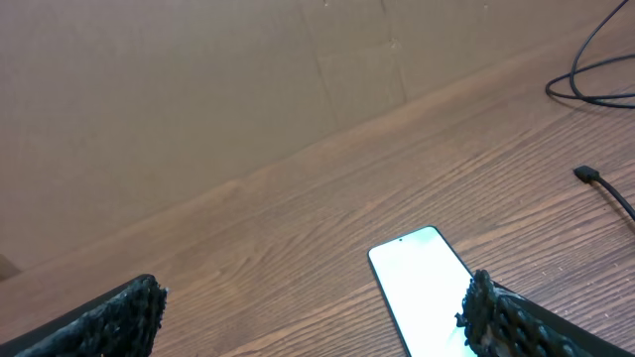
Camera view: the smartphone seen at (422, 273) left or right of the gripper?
Right

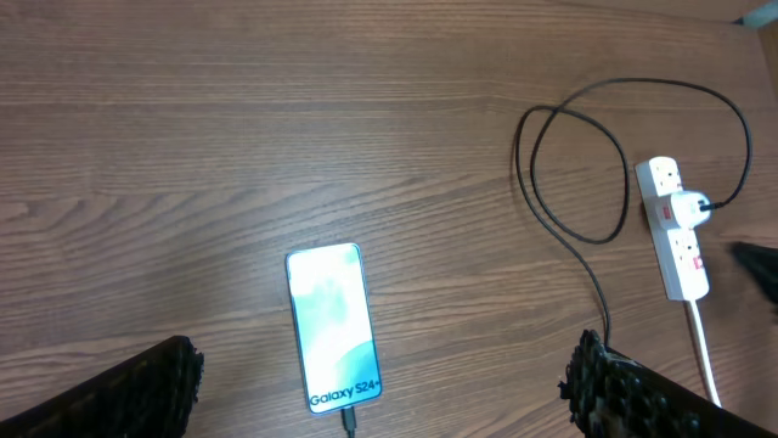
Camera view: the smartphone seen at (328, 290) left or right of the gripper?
Left

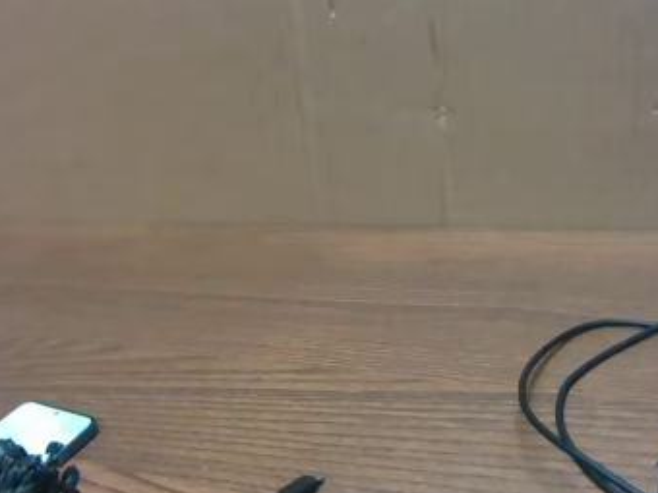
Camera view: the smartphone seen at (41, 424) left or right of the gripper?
Left

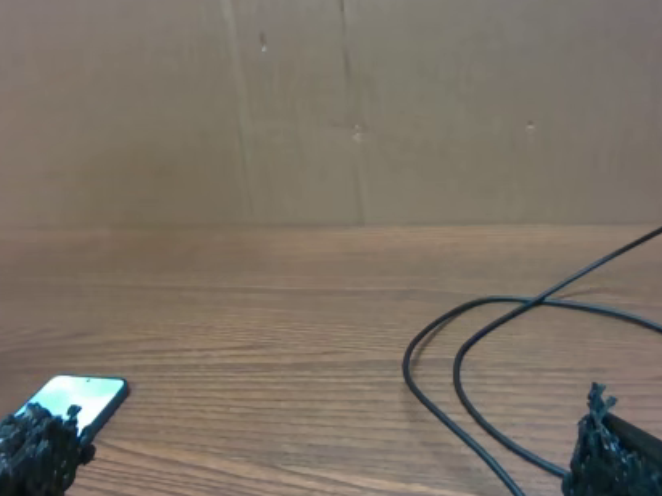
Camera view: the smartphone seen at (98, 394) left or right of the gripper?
Left

